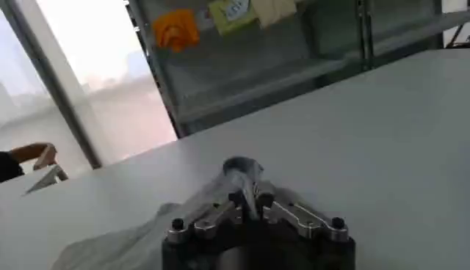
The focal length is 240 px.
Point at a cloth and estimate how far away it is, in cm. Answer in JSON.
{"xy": [175, 27], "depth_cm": 100.9}
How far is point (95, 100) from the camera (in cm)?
159.7
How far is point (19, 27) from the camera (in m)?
1.409
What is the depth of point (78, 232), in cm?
36.3
